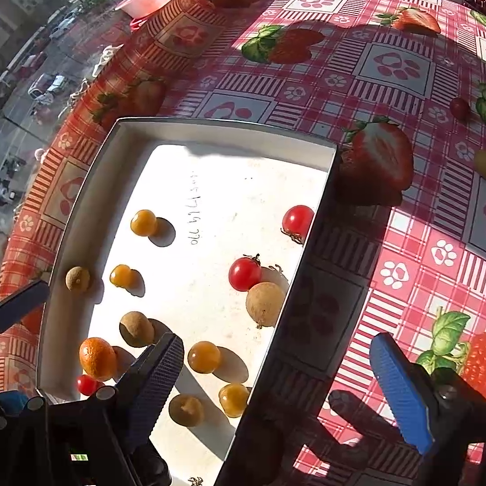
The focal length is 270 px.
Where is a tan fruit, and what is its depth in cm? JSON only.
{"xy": [263, 300], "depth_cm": 15.9}
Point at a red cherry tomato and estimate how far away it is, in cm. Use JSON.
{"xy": [246, 272], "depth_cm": 16.8}
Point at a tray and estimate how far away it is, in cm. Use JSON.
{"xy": [224, 182], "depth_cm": 20.2}
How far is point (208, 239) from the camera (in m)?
0.197
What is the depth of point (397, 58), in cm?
19.6
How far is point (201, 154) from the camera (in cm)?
21.1
